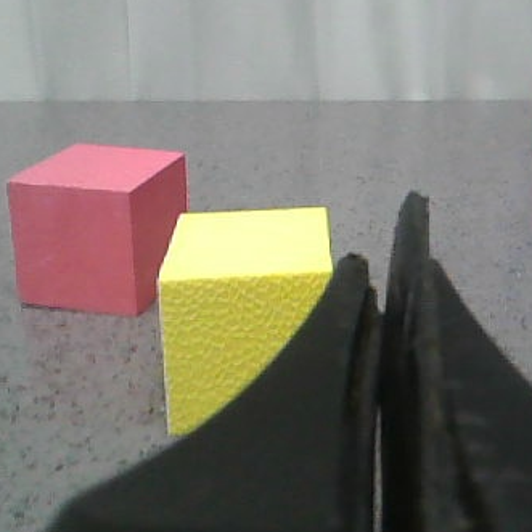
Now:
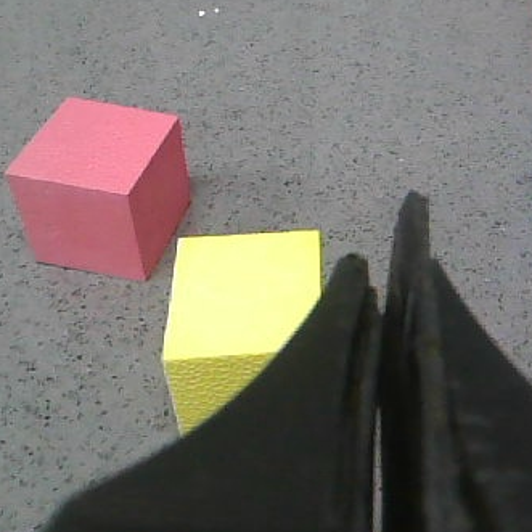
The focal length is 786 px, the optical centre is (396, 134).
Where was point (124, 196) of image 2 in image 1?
[126, 195]
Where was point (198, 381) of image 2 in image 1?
[194, 319]
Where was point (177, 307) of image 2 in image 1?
[176, 250]
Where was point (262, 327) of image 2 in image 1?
[267, 260]
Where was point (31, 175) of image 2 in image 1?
[32, 183]
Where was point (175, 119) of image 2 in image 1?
[182, 155]
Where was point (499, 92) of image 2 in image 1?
[502, 191]
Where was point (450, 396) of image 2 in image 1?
on the gripper
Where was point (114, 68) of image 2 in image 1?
hidden
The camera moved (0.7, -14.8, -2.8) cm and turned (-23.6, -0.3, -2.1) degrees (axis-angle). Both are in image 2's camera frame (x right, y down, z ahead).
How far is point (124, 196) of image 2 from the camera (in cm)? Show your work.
Same point in image 1: (126, 195)
Lens distortion: small
Without the rotation = (126, 195) rotated by (23.6, 0.3, 2.1) degrees = (119, -150)
Parallax in y = -150 - 196 = -346 px
Pixels from centre = -150 - 134 = -284 px
Depth = (focal length * move down - pixels from centre * move ahead) / parallax = (786 * (-14.8) - (-284) * (-2.8)) / (-346) = (-11632.8 - 795.2) / (-346) = -12428 / (-346) = 35.9 cm
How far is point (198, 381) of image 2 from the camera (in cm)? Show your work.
Same point in image 1: (194, 319)
Lens distortion: small
Without the rotation = (194, 319) rotated by (23.6, 0.3, 2.1) degrees = (200, -17)
Parallax in y = -17 - 381 = -398 px
Pixels from centre = -17 - 134 = -151 px
Depth = (focal length * move down - pixels from centre * move ahead) / parallax = (786 * (-14.8) - (-151) * (-2.8)) / (-398) = (-11632.8 - 422.8) / (-398) = -12055.6 / (-398) = 30.3 cm
